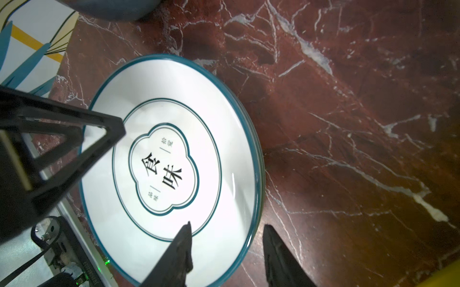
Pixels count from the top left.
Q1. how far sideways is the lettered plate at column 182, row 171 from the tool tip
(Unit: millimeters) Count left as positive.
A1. +39

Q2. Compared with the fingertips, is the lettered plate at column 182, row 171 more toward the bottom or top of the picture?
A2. top

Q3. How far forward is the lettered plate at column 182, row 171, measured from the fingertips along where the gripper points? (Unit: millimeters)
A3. 63

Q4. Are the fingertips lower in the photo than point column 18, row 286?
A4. no

